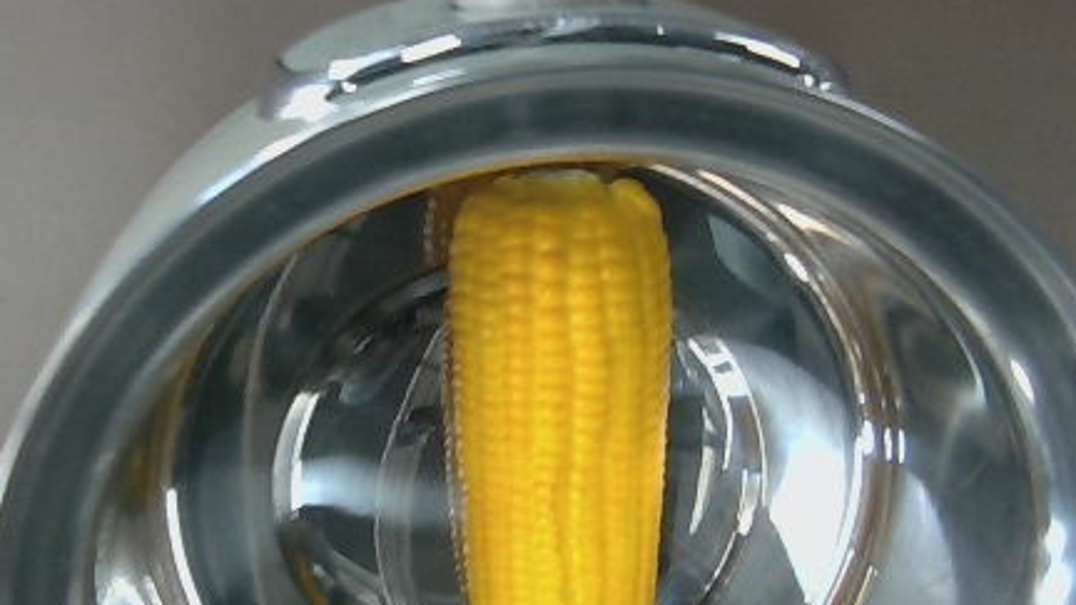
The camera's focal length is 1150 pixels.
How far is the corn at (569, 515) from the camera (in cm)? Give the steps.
Actual size ≈ 4.5 cm
Opposite edges: (459, 515), (658, 515)
Size in the image = 658 − 459 = 199 px
Distance from the camera = focal length × actual size / size in the image = 1150 × 4.5 / 199 = 26.0 cm
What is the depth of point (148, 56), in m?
0.309
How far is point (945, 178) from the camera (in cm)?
20.1
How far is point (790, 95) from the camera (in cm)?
19.8
